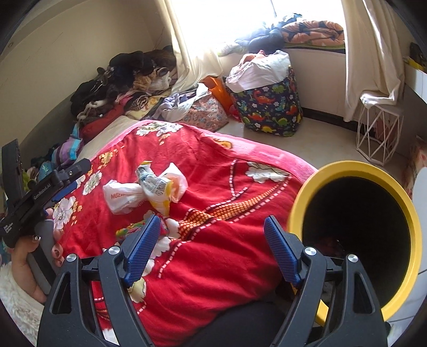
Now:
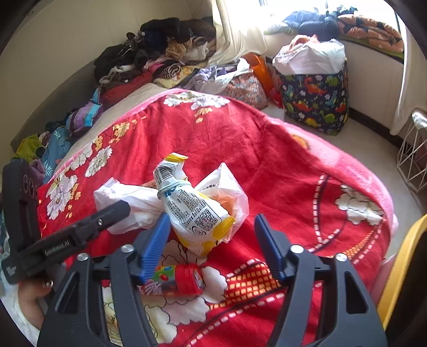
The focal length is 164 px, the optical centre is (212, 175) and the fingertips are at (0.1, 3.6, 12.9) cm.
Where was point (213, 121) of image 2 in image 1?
[170, 142]
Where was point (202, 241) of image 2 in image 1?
[162, 201]
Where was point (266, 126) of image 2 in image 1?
[201, 139]
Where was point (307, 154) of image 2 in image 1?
[225, 150]
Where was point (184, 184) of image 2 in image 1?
[151, 174]
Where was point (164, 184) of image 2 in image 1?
[141, 175]
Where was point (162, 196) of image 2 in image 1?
[140, 181]
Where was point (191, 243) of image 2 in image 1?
[157, 203]
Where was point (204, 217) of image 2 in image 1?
[160, 184]
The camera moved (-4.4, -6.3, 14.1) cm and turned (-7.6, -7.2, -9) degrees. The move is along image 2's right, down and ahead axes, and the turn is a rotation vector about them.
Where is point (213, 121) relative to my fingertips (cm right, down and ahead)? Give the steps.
In image 1: (170, 142)
Lens distortion: too large to triangulate
Depth ≈ 30.5 cm
Right of the camera ≈ 0.1 cm
Down from the camera ≈ -10.5 cm
From the fingertips = (right, down, depth) - fingertips = (0.1, -10.5, 30.5) - (0.1, 3.6, 12.9) = (0.0, -14.1, 17.6) cm
Between the fingers? no
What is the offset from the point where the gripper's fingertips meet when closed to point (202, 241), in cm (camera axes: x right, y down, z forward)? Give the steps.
In image 1: (162, 201)
Lens distortion: small
Without the rotation = (162, 201) rotated by (7.6, 7.2, 9) degrees = (182, 172)
Disparity in y = 172 - 241 = -69 px
Pixels from centre = 172 - 175 = -3 px
Depth = (focal length * move down - pixels from centre * move ahead) / disparity = (164 * (-6.3) - (-3) * 14.1) / (-69) = (-1033.2 - (-42.3)) / (-69) = -990.9 / (-69) = 14.4 cm
Right of the camera ≈ -1.0 cm
Down from the camera ≈ 6.2 cm
From the fingertips = (right, down, depth) - fingertips = (-1.0, 6.2, 14.4) - (0.1, 3.6, 12.9) = (-1.1, 2.6, 1.5) cm
Between the fingers? no
